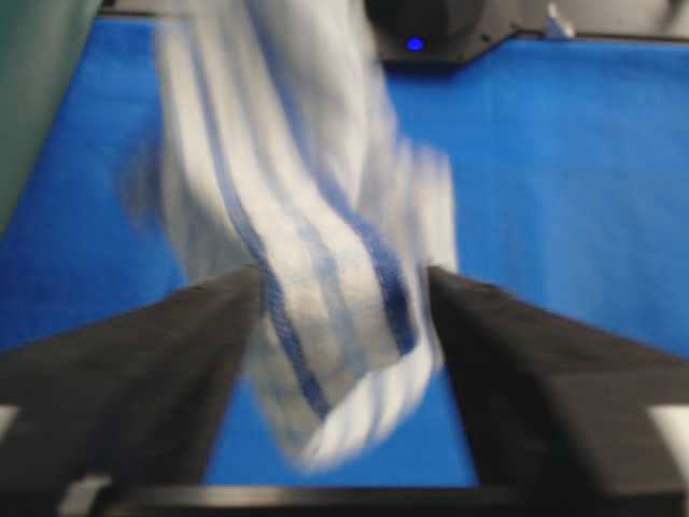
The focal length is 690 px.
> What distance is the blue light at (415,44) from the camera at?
It's about 67.4 cm away.
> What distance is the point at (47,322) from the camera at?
It's about 51.8 cm away.
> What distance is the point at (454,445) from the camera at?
It's about 46.1 cm away.
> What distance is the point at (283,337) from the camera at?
It's about 15.8 cm away.
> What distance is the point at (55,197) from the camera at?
It's about 59.3 cm away.
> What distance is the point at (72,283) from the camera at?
It's about 54.0 cm away.
